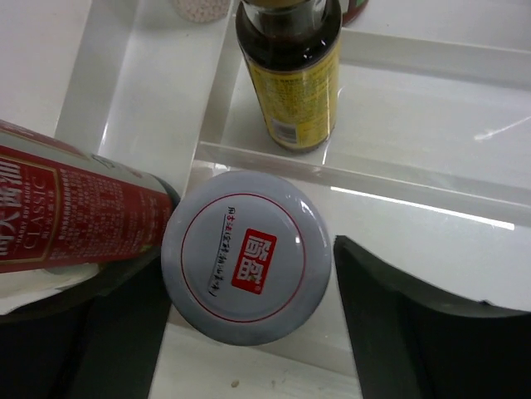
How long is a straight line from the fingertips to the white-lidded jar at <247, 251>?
1.5 inches
